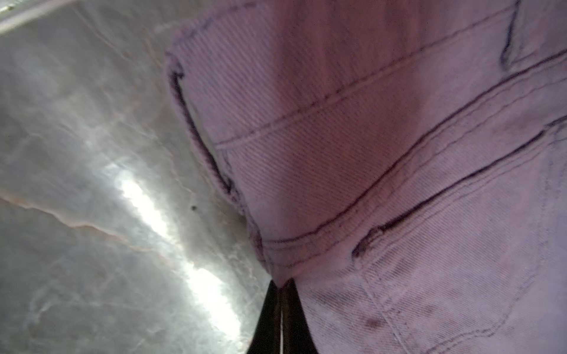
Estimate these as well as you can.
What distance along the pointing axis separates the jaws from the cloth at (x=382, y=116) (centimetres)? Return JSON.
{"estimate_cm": 3.9}
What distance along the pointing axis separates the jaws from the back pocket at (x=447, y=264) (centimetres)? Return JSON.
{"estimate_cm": 2.4}
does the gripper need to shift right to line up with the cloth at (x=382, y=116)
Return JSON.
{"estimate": true}
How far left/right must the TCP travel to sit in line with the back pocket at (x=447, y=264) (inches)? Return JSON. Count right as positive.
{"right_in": 4.1}
